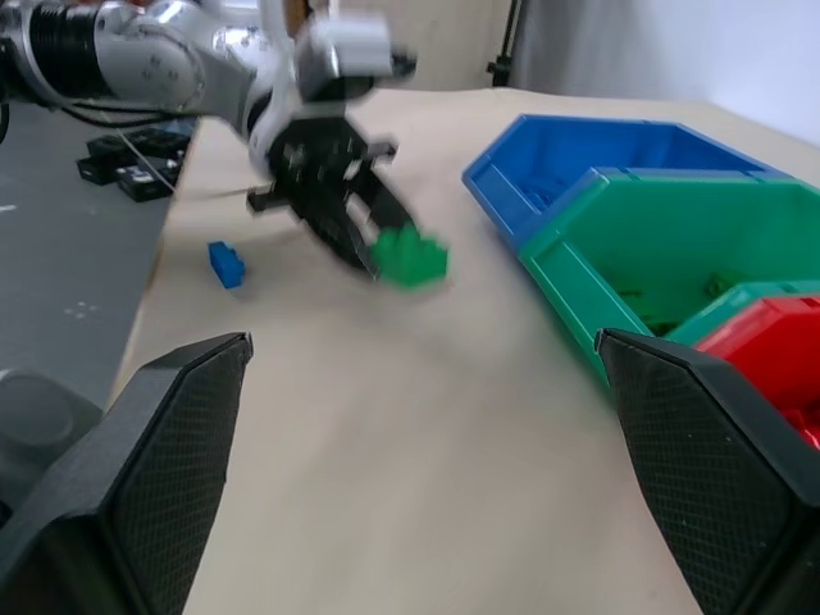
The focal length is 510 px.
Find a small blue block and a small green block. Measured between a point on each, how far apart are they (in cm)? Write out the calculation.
Small blue block: pixel (226, 263), depth ~ 29.2 cm
Small green block: pixel (411, 259), depth ~ 26.8 cm
Offset across the image ~ 10.6 cm
Depth offset = 29.2 - 26.8 = 2.4 cm
Distance = sqrt(offset across the image**2 + depth offset**2) = sqrt(10.6**2 + 2.4**2) = 10.9 cm
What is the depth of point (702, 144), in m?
0.379
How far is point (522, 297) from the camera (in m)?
0.310
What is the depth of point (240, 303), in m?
0.286
